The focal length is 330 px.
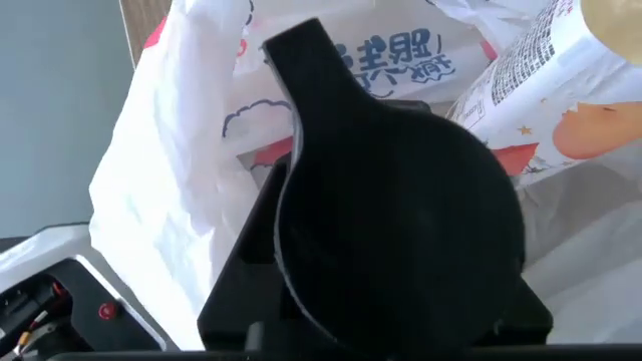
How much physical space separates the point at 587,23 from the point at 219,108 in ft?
0.436

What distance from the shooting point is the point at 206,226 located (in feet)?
0.337

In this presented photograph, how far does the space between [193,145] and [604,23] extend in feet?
0.463

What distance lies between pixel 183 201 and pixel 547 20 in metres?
0.159

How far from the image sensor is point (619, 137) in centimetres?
12.4

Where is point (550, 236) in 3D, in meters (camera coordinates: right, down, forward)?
(0.139, 0.035, 0.193)

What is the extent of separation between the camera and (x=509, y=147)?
0.151 metres

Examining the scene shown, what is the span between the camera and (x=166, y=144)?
0.340ft

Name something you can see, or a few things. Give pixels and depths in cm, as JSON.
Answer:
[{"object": "bag", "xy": [161, 181], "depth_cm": 10.7}, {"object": "bottle", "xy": [547, 69], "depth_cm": 12.8}]

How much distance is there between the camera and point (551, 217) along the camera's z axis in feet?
0.653

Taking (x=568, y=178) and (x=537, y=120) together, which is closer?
(x=537, y=120)

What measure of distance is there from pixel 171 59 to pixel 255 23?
0.088m

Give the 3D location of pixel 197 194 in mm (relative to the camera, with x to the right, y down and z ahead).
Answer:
(-39, 5, 105)

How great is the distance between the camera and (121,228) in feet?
0.445

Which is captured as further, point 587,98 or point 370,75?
point 370,75

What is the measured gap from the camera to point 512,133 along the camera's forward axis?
0.146 meters

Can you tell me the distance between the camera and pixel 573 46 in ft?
0.385

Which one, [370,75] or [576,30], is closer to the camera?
[576,30]
